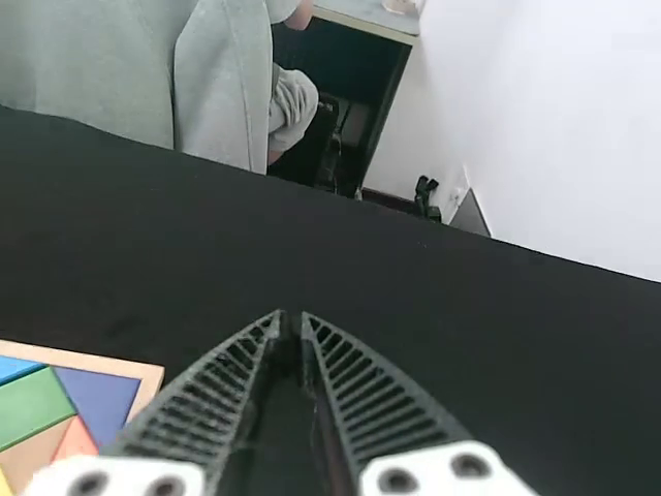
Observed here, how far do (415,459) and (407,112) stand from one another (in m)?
1.837

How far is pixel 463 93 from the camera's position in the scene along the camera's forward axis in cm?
159.9

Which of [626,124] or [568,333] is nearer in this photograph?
[568,333]

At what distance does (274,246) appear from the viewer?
0.374 metres

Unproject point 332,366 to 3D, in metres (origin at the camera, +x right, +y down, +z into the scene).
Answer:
(0.002, 0.027, 0.103)

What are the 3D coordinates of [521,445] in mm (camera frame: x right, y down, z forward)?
(122, 127, 293)

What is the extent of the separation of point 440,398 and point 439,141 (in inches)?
60.92

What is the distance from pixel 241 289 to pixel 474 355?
0.571ft

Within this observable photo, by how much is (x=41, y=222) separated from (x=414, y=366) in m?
0.281

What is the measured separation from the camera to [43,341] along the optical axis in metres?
0.269

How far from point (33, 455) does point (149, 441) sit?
19.0 centimetres

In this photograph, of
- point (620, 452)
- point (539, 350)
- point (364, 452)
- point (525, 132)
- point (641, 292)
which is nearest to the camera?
point (364, 452)

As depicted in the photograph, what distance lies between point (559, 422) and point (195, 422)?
0.303m

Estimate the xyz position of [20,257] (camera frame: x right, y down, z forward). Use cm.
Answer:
(-19.9, 1.1, 30.8)

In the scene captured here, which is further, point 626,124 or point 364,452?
point 626,124

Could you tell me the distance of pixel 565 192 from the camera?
1.152 metres

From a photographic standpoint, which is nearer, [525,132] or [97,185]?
[97,185]

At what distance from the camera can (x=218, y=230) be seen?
0.372m

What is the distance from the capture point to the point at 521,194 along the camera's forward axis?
1.326 m

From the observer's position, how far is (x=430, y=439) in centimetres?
8.3

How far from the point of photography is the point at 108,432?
0.239 meters

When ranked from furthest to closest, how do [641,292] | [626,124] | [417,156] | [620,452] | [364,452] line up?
1. [417,156]
2. [626,124]
3. [641,292]
4. [620,452]
5. [364,452]

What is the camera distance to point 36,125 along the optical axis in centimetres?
42.1
